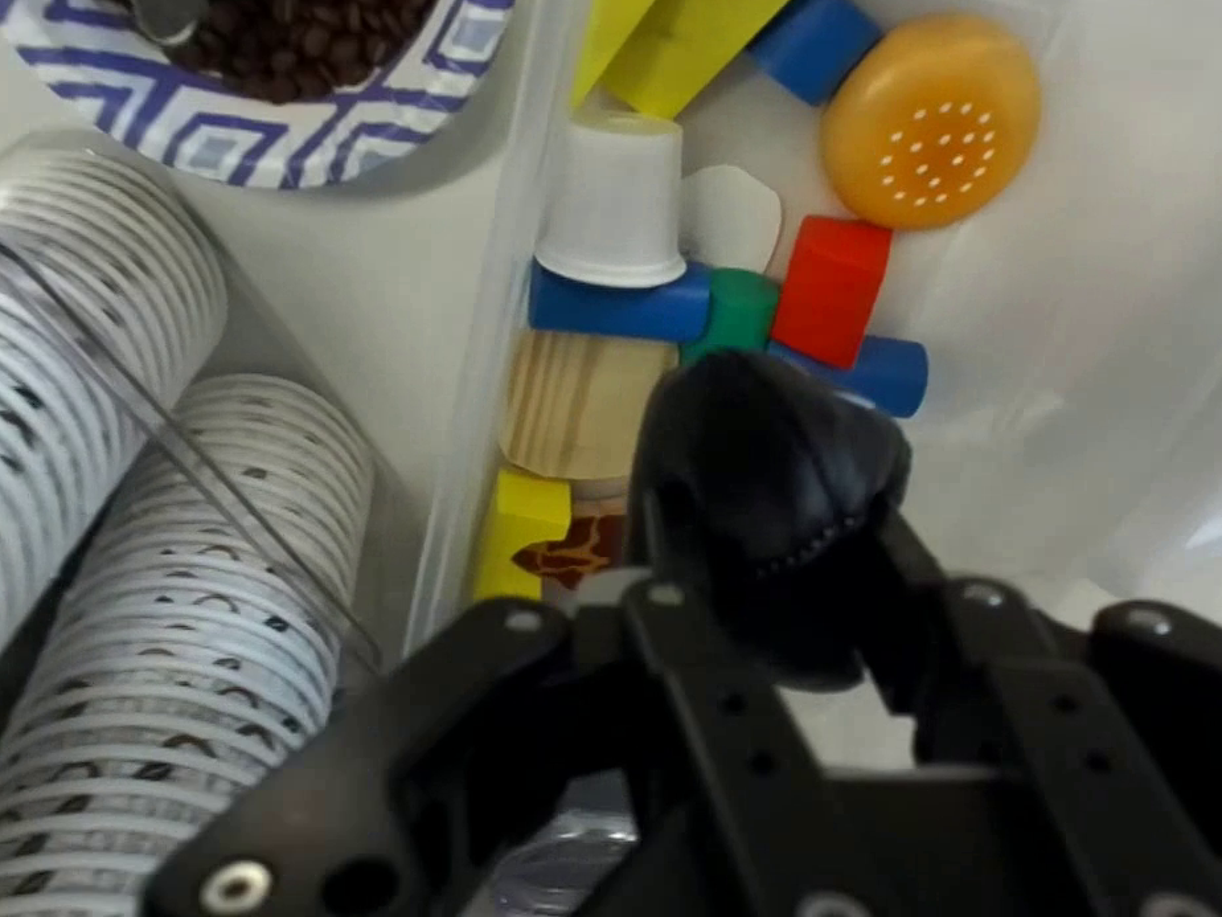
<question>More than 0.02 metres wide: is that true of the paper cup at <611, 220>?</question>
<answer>yes</answer>
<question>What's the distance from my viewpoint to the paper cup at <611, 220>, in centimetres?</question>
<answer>Approximately 30 centimetres.</answer>
